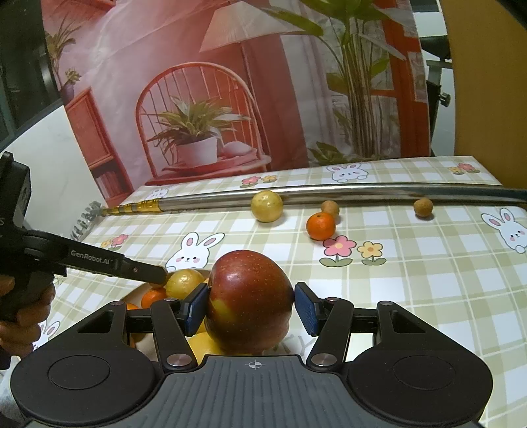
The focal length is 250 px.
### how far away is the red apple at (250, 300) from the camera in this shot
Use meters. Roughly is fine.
0.12

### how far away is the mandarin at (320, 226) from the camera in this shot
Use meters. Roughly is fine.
0.30

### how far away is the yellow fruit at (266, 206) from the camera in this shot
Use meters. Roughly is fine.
0.36

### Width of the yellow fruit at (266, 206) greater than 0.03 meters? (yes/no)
Yes.

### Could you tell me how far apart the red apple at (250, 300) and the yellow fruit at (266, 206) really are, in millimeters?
254

